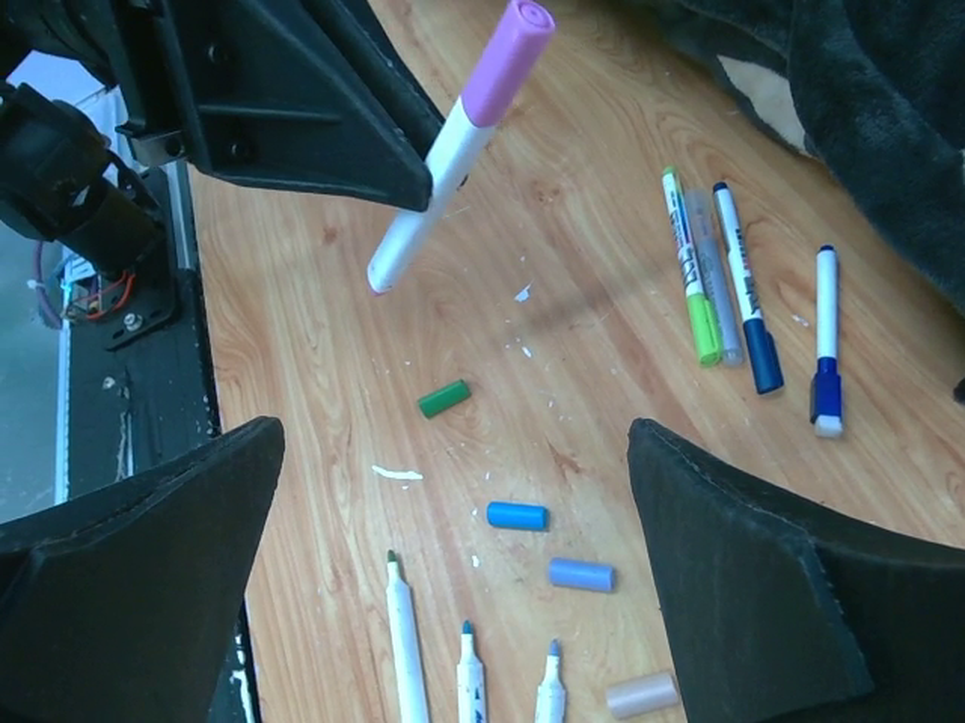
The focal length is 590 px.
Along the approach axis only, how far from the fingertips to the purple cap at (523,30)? approx. 2.4in
